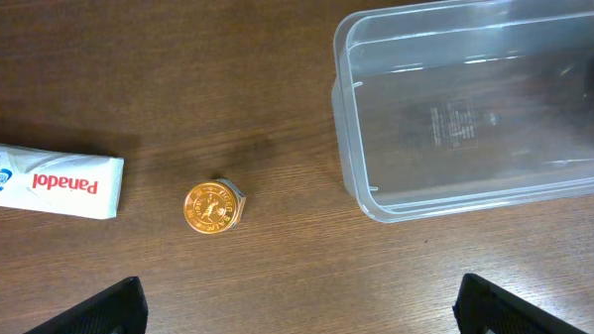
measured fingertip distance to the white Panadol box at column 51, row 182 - 25.5 cm
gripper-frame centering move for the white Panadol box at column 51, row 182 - Left 20.0 cm, then down 4.1 cm
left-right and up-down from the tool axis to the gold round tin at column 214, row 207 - Left 6.6 cm, then down 5.0 cm
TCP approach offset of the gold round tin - 13.2 cm
